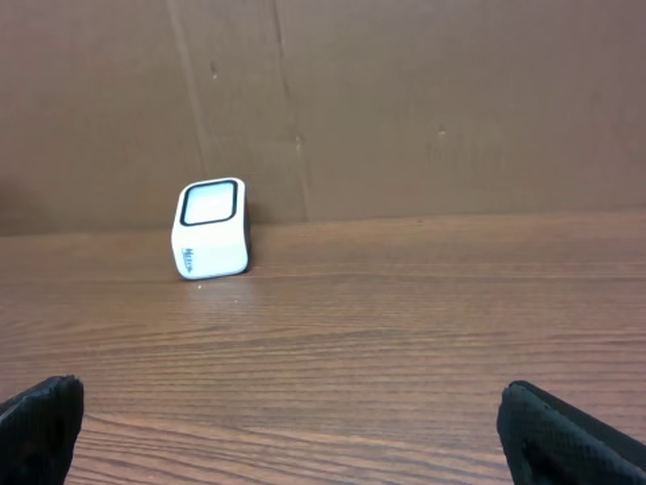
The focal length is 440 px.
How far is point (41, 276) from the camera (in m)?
0.619
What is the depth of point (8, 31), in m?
0.641
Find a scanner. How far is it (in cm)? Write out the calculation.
Position in the image: (213, 231)
Opposite edges: (172, 230), (247, 227)
Size in the image = sqrt((247 - 172)^2 + (230 - 227)^2) = 75 px
Real size: about 9.3 cm
Depth = focal length * real size / size in the image = 440 * 9.3 / 75 = 54.6 cm
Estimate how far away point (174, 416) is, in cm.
34.1
